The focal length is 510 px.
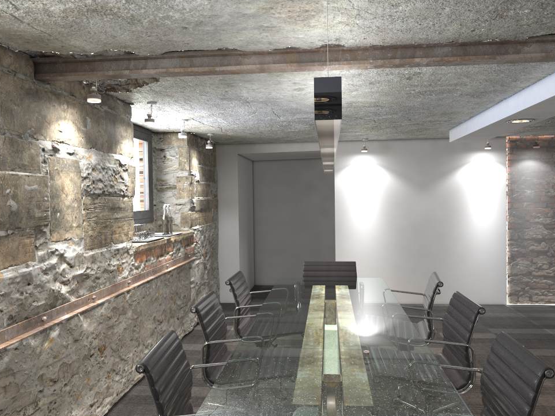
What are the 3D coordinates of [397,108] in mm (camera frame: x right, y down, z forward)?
(1001, -830, 4276)

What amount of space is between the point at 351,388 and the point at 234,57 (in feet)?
5.43

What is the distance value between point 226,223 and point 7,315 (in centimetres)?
459

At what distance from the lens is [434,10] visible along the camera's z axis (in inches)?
79.2

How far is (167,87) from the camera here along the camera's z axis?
332cm

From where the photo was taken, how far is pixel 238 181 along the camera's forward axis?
22.8ft

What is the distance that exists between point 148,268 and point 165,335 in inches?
81.2

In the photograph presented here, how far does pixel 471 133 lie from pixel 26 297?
411 cm

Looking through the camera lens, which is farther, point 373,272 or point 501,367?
point 373,272

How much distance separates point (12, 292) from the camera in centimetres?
239

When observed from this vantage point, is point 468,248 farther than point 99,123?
Yes

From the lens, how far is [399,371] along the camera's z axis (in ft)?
6.79

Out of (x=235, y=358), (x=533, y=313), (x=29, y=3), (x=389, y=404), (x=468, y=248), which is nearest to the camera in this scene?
(x=389, y=404)

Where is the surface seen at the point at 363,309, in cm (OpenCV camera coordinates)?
(54, 64, 323)

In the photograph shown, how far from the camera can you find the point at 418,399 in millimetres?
1792

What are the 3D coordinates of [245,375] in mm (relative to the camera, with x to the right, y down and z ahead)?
(-130, 676, 2050)

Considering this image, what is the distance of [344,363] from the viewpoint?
2.18m

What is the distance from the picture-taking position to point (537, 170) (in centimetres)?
554

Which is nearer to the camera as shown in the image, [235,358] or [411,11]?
[411,11]

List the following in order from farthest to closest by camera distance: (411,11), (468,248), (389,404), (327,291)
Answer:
(468,248) > (327,291) > (411,11) > (389,404)

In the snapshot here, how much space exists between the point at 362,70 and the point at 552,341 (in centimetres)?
356

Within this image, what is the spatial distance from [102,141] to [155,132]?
218cm

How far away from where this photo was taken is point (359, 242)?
6730 mm
